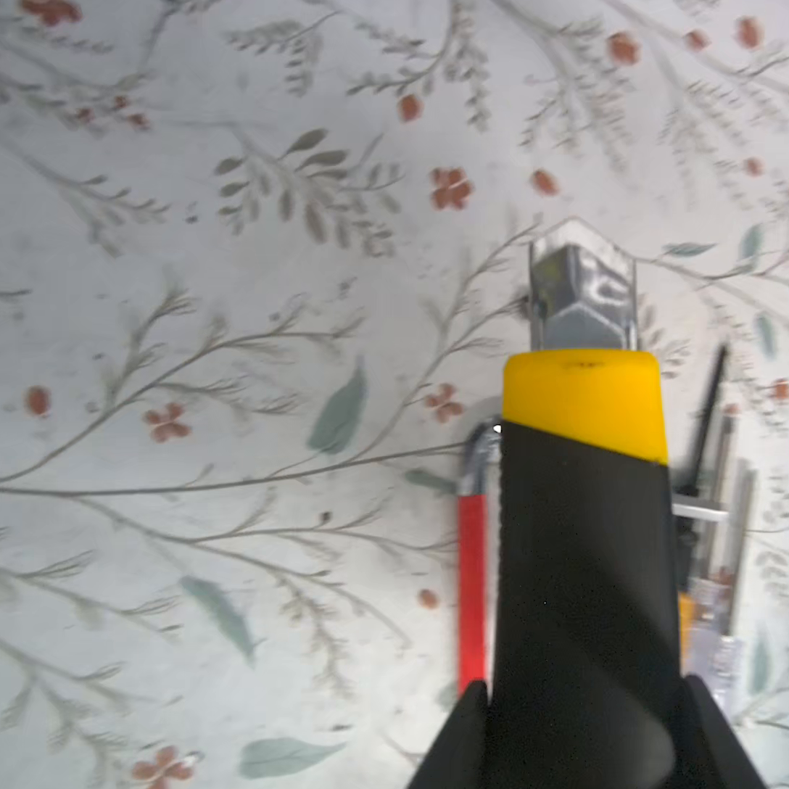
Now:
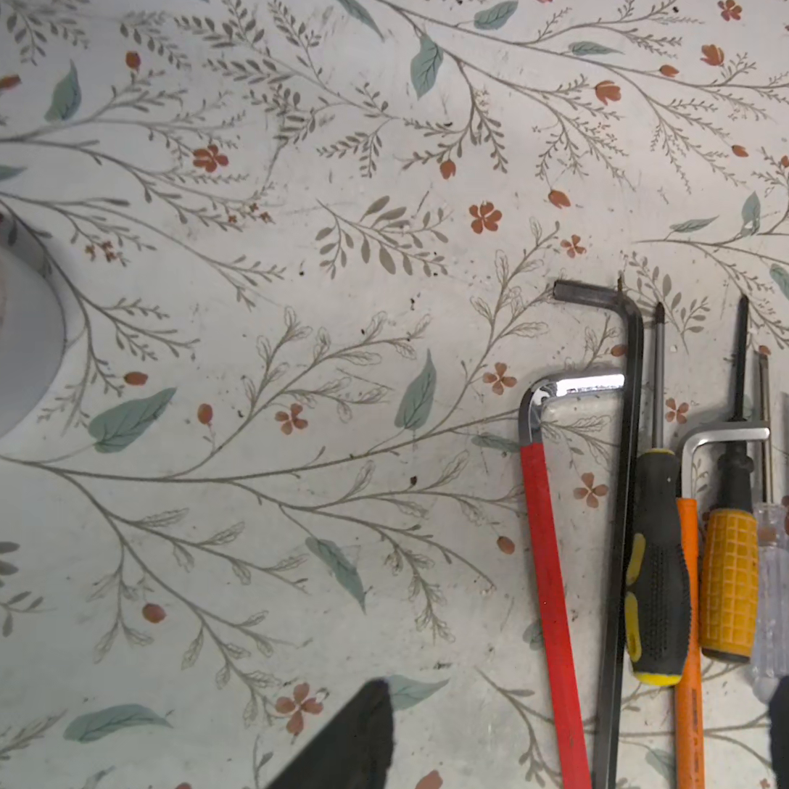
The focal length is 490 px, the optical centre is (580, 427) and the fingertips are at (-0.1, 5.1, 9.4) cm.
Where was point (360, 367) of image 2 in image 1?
[267, 364]
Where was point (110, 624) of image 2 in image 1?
out of view
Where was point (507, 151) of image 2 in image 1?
[489, 101]
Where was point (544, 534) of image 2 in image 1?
[474, 589]
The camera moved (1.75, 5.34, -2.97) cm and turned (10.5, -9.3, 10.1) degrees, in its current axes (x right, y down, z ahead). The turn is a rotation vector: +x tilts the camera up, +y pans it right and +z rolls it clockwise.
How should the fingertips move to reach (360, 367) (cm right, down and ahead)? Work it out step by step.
In image 1: (267, 364)
Lens distortion: small
Without the rotation = (267, 364) rotated by (-10.5, 9.3, -10.1) degrees = (370, 500)
Parallax in y = 500 - 367 = 133 px
Pixels from centre = 500 - 427 = 73 px
Depth = (focal length * move down - pixels from centre * move ahead) / parallax = (490 * 5.34 - 73 * (-2.97)) / 133 = (2616.6 - (-216.81)) / 133 = 2833.41 / 133 = 21.3 cm
Right of the camera = (x - centre x) * depth / focal length = (360 - 580) * 21.3 / 490 = -9.6 cm
Down from the camera = (y - centre y) * depth / focal length = (367 - 427) * 21.3 / 490 = -2.6 cm
Offset = (right, down, depth) - fingertips = (-9.6, -2.6, 21.3) - (-0.1, 5.1, 9.4) = (-9.5, -7.7, 11.9) cm
Between the fingers? no
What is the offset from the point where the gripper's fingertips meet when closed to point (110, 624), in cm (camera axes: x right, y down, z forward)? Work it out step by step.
In image 1: out of view, so can't triangulate
Depth: about 17.6 cm
Right of the camera: about -17.0 cm
Down from the camera: about 6.6 cm
Offset = (right, down, depth) - fingertips = (-17.0, 6.6, 17.6) - (-0.1, 5.1, 9.4) = (-16.9, 1.5, 8.2) cm
Between the fingers? no
